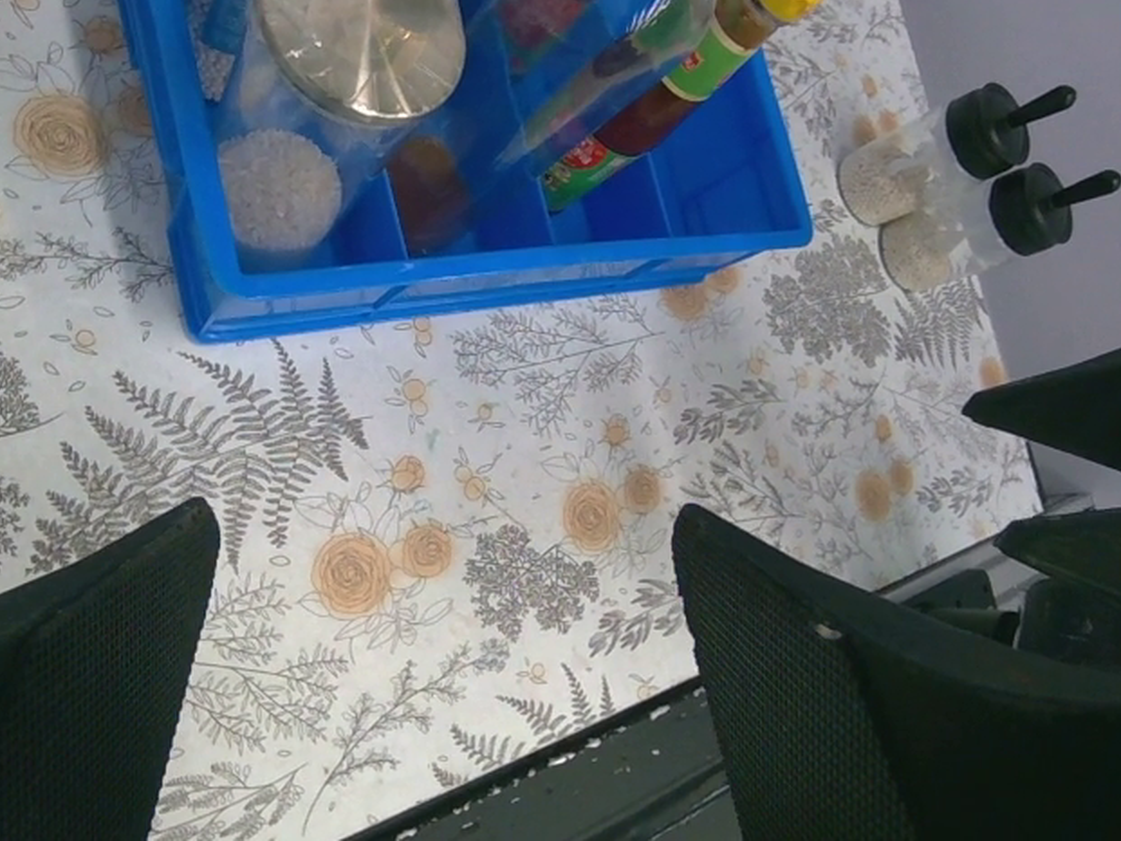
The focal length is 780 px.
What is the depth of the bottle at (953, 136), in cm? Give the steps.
Physical size ≈ 5.9 cm
Opposite edges: (941, 109), (977, 184)
Size in the image = √((977 - 941)² + (184 - 109)²) = 83 px
Distance = focal length × physical size / size in the image = 780 × 5.9 / 83 = 55.4 cm
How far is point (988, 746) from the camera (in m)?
0.063
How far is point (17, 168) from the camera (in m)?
0.331
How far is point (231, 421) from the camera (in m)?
0.356
